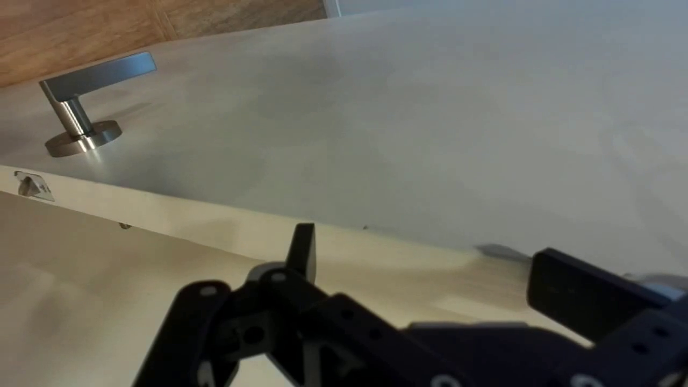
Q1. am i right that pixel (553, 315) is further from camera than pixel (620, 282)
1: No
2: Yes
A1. 2

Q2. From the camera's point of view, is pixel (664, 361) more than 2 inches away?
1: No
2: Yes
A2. 2

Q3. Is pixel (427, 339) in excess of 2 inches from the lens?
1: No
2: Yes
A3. 2

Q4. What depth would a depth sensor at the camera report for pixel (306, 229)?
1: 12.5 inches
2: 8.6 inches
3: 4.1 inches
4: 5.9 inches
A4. 4

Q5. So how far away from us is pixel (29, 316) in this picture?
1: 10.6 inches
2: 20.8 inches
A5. 2

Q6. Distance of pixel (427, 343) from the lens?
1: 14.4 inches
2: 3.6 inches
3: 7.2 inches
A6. 2

